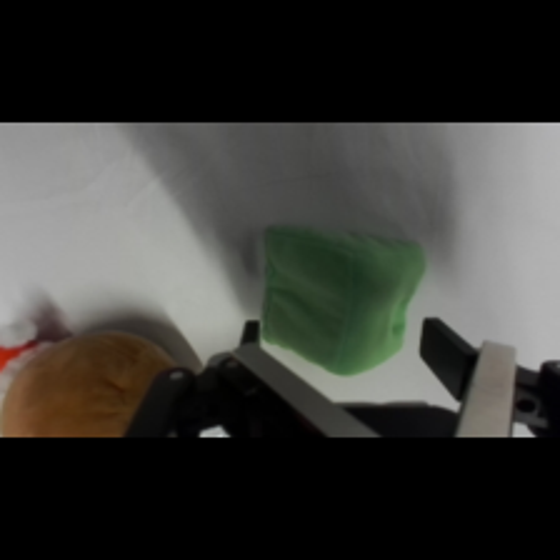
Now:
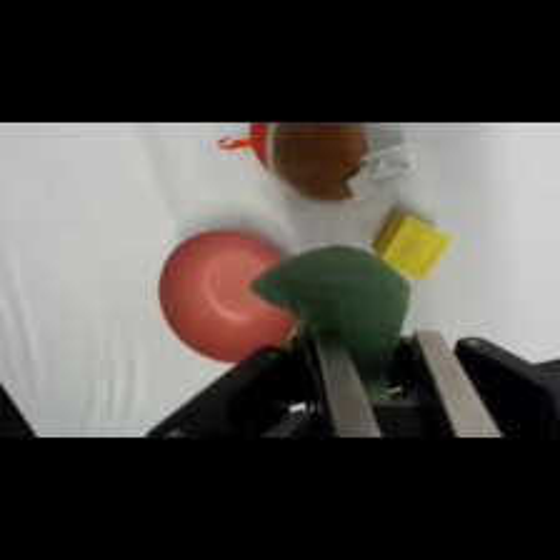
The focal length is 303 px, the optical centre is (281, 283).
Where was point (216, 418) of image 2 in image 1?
on the gripper
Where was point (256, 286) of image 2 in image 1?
moved
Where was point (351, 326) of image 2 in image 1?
moved
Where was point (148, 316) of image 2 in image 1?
out of view
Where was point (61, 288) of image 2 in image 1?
out of view
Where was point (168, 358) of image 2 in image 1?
out of view
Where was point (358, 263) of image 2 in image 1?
moved
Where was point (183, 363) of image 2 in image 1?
out of view
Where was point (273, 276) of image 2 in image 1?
moved
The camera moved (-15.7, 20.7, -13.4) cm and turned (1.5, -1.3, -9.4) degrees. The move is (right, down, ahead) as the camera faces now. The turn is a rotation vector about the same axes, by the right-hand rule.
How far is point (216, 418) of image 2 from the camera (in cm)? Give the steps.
Same point in image 1: it moves with the camera, so can't triangulate
Depth ≈ 8.0 cm
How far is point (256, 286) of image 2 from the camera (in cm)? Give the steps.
Same point in image 1: it moved, so can't triangulate
Depth ≈ 14.7 cm
